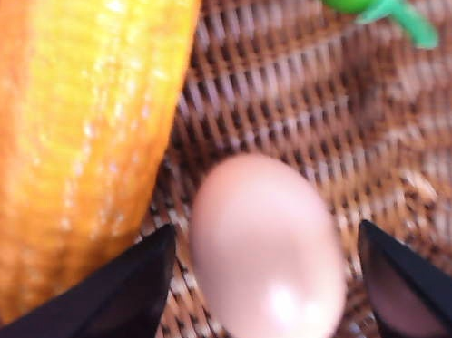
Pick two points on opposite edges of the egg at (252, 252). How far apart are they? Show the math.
Real size ~ 4.4 cm
Edge pixels: (191, 252), (341, 252)
Size in pixels = 341 - 191 = 150 px
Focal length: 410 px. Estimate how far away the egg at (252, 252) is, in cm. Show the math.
Distance = focal length * real size / size in pixels = 410 * 4.4 / 150 = 12.0 cm
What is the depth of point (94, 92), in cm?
9.2
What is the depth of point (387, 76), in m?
0.15
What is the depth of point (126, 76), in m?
0.10
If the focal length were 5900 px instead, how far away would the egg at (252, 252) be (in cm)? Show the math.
Distance = focal length * real size / size in pixels = 5900 * 4.4 / 150 = 173.1 cm
